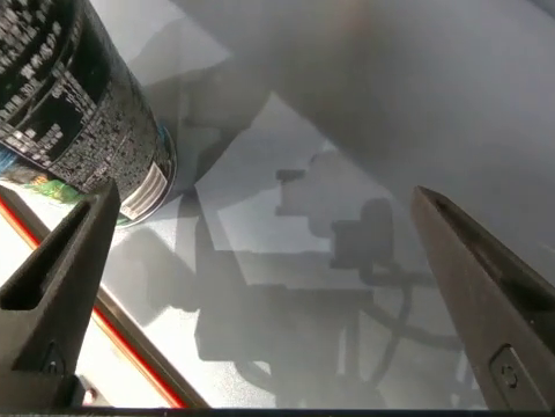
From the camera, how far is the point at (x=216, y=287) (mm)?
Approximately 195 millimetres
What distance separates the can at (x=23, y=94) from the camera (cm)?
Approximately 8.0 centimetres
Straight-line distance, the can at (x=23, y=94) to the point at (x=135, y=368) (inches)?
Approximately 5.9 inches
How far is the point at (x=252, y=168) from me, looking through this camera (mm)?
Approximately 213 millimetres
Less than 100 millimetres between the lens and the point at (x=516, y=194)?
No
